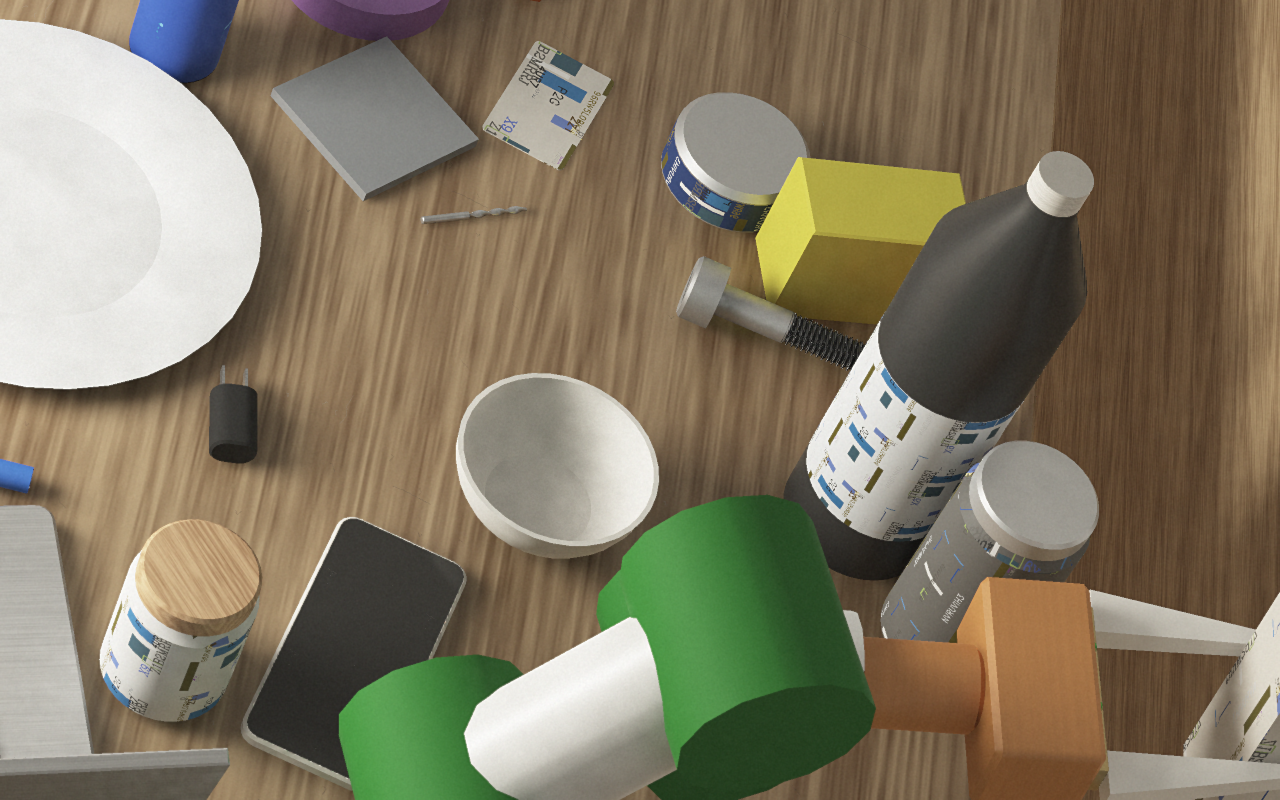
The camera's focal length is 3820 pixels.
The nearer to the camera, of the card at [548, 105] and pixel [1117, 640], is pixel [1117, 640].
The camera depth at the bowl at [555, 465] is 2.11 metres.
Seen from the camera, the bolt at [759, 315] lies at a depth of 2.19 metres.
The segment joining the bolt at [759, 315] and pixel [1117, 640] has a length of 0.35 metres.
The card at [548, 105] and the bowl at [555, 465] sit about 0.27 metres from each other.
The image puts pixel [463, 229] at a depth of 2.20 metres.
